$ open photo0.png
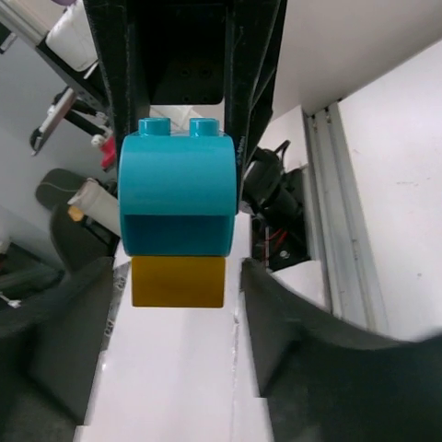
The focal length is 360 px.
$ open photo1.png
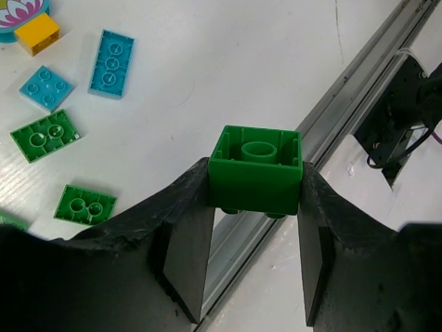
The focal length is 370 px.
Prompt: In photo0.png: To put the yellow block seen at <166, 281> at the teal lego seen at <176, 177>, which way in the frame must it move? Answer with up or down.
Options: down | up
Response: up

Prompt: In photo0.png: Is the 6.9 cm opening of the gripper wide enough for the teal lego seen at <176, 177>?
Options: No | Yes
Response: Yes

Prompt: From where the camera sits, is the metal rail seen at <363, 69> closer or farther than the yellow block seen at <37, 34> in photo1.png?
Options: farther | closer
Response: farther

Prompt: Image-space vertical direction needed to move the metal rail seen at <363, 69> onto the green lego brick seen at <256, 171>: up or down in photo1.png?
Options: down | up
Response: down

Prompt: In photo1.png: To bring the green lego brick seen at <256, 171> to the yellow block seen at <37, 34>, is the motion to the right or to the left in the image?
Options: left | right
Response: left

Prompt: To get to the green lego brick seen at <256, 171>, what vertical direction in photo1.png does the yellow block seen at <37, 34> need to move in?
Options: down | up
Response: down

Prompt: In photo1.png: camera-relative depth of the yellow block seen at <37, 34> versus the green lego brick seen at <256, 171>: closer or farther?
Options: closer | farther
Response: farther

